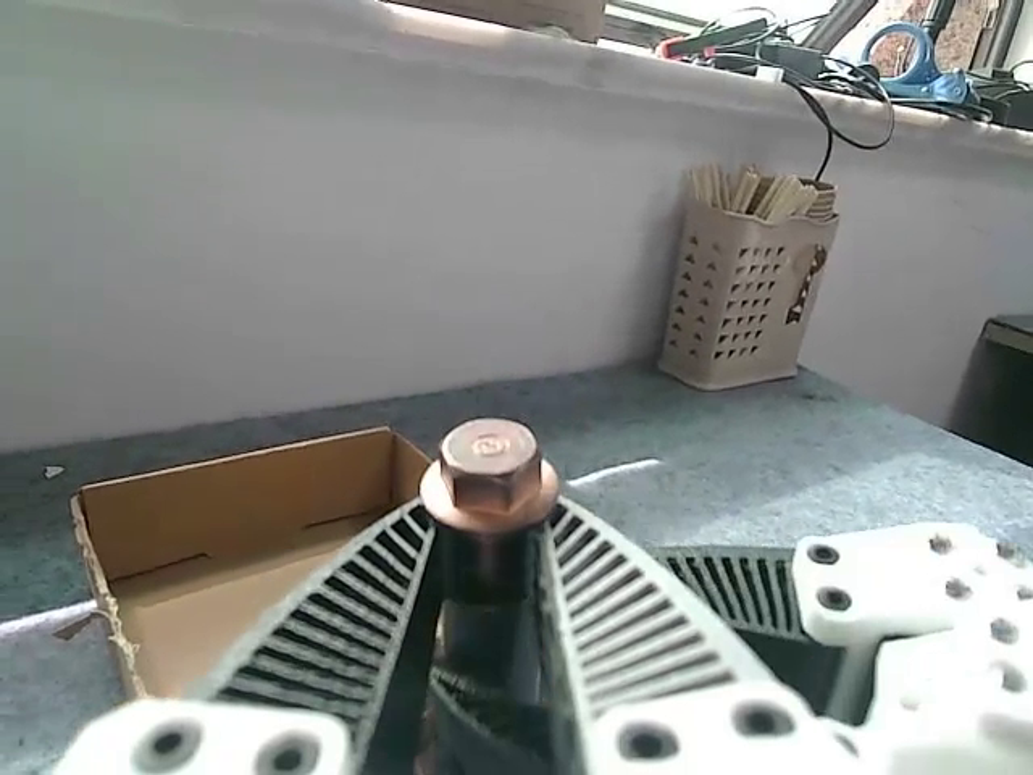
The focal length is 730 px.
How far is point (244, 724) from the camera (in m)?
0.073
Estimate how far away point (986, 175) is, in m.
0.864
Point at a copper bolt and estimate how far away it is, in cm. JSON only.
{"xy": [489, 485], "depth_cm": 11.6}
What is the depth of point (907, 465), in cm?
56.9
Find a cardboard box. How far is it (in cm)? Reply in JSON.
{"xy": [196, 548], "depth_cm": 35.1}
